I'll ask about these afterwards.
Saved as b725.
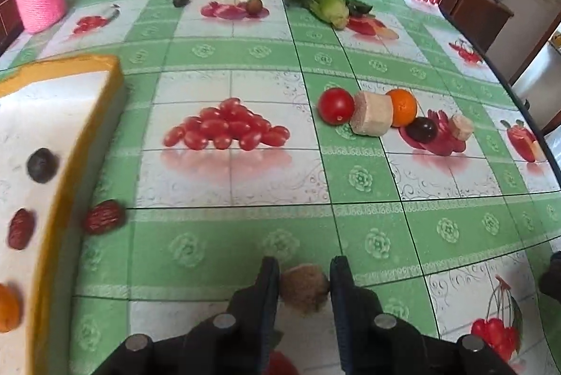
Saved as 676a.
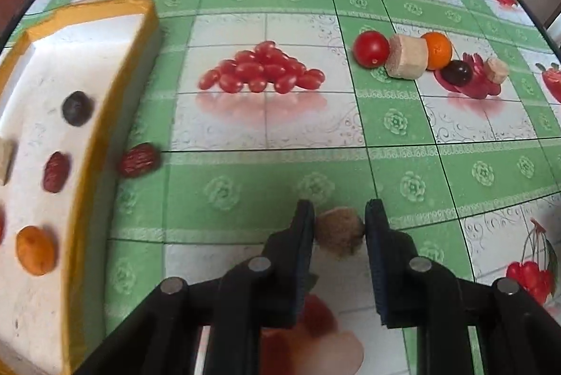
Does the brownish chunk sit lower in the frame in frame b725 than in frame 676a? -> Yes.
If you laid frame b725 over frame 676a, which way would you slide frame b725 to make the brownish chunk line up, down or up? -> Up.
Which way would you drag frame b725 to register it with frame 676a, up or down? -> Up.
